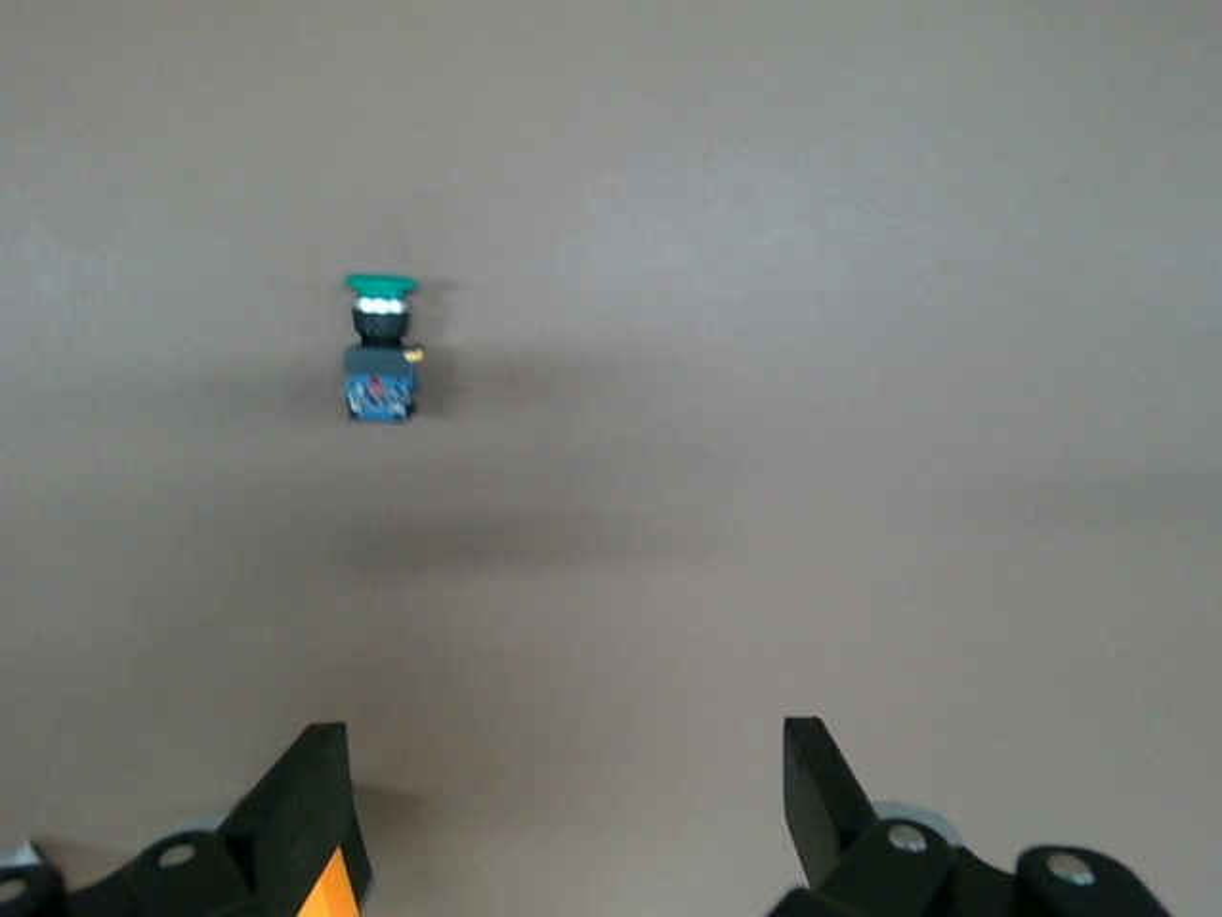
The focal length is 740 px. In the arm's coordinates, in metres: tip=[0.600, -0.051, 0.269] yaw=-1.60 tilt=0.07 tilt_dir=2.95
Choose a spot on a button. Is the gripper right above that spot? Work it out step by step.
Button: at (380, 354)
Going straight down, the gripper lands at: (597, 474)
Gap right in the image ≈ -0.116 m
Gap up in the image ≈ 0.073 m
Image right, in the arm's axes = (cos(yaw), sin(yaw)) = (cos(-1.60), sin(-1.60)) = (-0.029, -1.000)
Image up, in the arm's axes = (-sin(yaw), cos(yaw)) = (1.000, -0.029)
Move = gap right · image right + gap up · image up = -0.116 · (-0.029, -1.000) + 0.073 · (1.000, -0.029) = (0.076, 0.114) m
New position = tip + move = (0.600, -0.051) + (0.076, 0.114) = (0.676, 0.063) m
Distance to move = √(0.076² + 0.114²) = 0.137 m
Lined up (within 0.02 m)? 0.137 ≥ 0.02, so no
